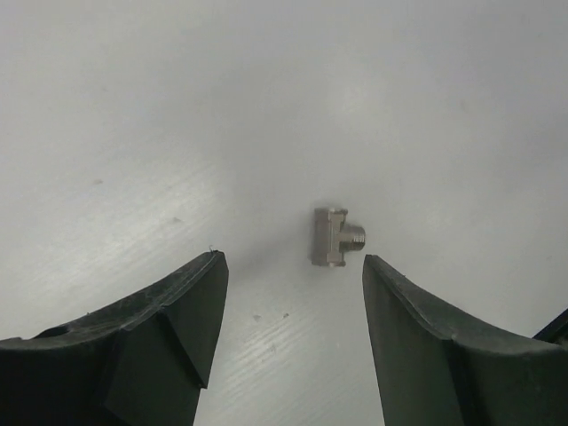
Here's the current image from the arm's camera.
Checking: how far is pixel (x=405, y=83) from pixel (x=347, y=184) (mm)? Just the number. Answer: 107
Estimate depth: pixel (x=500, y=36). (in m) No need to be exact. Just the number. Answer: 0.36
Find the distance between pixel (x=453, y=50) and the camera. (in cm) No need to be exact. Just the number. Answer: 35
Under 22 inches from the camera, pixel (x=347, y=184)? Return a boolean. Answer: True
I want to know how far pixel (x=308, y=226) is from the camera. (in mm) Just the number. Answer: 308
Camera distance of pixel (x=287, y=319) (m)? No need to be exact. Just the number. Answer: 0.30
